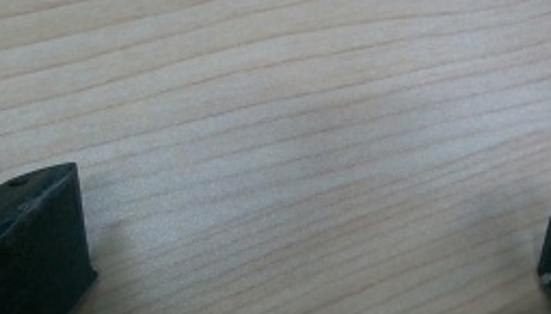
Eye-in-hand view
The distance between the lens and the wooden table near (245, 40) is 0.127 m.
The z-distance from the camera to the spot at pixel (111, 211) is 0.107 m.
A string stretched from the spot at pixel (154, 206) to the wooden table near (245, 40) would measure 0.051 m.
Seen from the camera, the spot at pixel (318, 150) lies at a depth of 0.113 m.
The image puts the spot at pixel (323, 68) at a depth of 0.123 m.
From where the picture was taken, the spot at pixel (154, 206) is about 0.107 m away.
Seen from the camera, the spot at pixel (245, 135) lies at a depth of 0.115 m.
